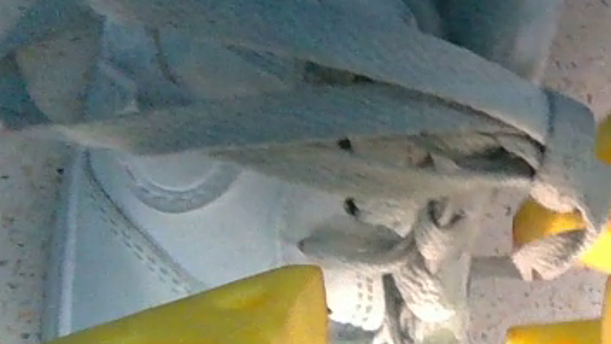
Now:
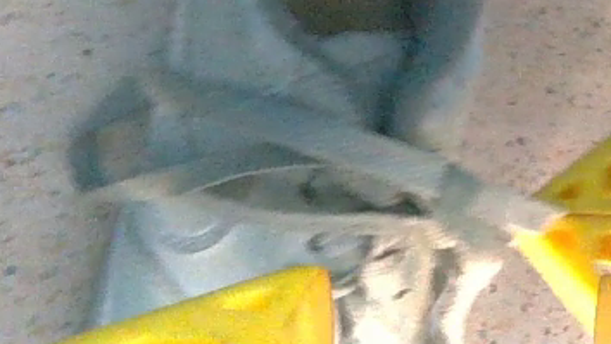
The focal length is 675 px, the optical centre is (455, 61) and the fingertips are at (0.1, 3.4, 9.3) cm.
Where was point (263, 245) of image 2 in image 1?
[279, 205]
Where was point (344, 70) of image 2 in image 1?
out of view
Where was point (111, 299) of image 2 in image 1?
[72, 266]
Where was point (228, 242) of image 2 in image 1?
[230, 200]
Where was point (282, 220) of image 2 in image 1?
[304, 173]
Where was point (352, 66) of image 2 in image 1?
out of view
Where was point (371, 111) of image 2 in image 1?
[431, 22]
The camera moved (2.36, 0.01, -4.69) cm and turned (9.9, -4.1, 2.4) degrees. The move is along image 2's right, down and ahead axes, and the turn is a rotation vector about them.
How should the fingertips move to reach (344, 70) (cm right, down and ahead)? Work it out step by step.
In image 1: out of view, so can't triangulate
Estimated depth ~ 15.8 cm
Right of the camera = (x - centre x) * depth / focal length = (344 - 455) * 15.8 / 675 = -2.6 cm
Down from the camera = (y - centre y) * depth / focal length = (70 - 61) * 15.8 / 675 = 0.2 cm
Offset = (right, down, depth) - fingertips = (-2.6, 0.2, 15.8) - (0.1, 3.4, 9.3) = (-2.7, -3.2, 6.5) cm
If I closed now, would that point be between the fingertips? no
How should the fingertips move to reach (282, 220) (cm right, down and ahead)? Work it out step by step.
In image 1: (304, 173)
Lens distortion: small
Without the rotation = (304, 173) rotated by (-9.9, 4.1, -2.4) degrees = (356, 301)
Disparity in y = 301 - 220 = 81 px
Pixels from centre = 301 - 61 = 240 px
Depth = (focal length * move down - pixels from centre * move ahead) / disparity = (675 * 0.01 - 240 * (-4.69)) / 81 = (6.75 - (-1125.6)) / 81 = 1132.35 / 81 = 14.0 cm
Right of the camera = (x - centre x) * depth / focal length = (282 - 455) * 14.0 / 675 = -3.6 cm
Down from the camera = (y - centre y) * depth / focal length = (220 - 61) * 14.0 / 675 = 3.3 cm
Offset = (right, down, depth) - fingertips = (-3.6, 3.3, 14.0) - (0.1, 3.4, 9.3) = (-3.7, -0.1, 4.7) cm
If I closed now, would that point be between the fingertips? no
